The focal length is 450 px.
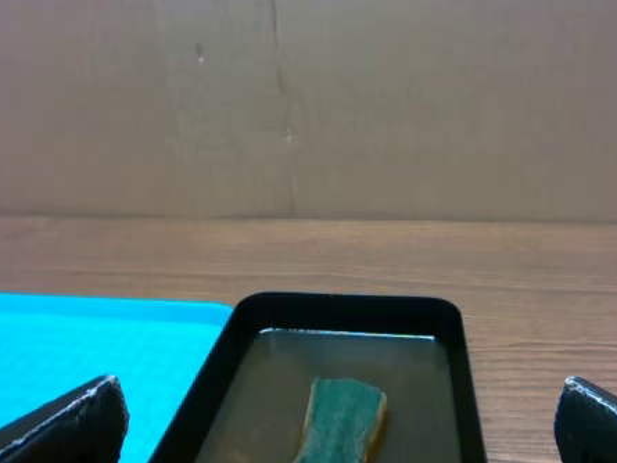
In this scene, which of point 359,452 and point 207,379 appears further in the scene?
point 207,379

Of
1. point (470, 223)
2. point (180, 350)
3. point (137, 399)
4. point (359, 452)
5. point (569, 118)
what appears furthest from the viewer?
point (470, 223)

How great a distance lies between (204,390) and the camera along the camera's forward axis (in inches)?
12.40

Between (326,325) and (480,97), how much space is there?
1.133 feet

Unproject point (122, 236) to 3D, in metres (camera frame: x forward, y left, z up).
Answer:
(0.640, 0.256, -0.007)

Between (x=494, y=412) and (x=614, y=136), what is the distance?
41.0 cm

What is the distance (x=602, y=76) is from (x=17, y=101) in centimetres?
77.3

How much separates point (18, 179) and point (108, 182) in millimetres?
153

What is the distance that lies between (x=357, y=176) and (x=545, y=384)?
1.192ft

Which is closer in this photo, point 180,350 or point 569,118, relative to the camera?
point 180,350

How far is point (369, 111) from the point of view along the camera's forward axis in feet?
1.884

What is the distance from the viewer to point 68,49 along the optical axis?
61.3cm

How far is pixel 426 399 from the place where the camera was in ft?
1.057

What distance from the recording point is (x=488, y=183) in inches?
22.94

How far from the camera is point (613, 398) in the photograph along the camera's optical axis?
0.250ft

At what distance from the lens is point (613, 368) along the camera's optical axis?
1.101ft

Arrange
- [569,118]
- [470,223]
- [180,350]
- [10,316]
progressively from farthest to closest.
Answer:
1. [470,223]
2. [569,118]
3. [10,316]
4. [180,350]

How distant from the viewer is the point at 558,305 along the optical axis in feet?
1.366

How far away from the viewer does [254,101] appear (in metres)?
0.598

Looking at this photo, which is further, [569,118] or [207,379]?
[569,118]

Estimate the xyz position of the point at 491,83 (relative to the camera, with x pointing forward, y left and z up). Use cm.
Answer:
(53.0, -22.2, 17.9)

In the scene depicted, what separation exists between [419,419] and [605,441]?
0.253 metres

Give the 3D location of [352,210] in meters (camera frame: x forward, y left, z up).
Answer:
(0.638, -0.064, 0.030)
